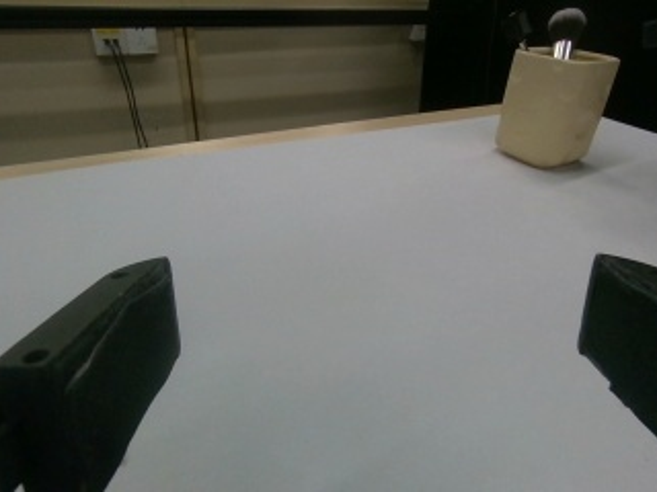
How far should the jaws open to grab the cream square cup? -> 3.8 in.
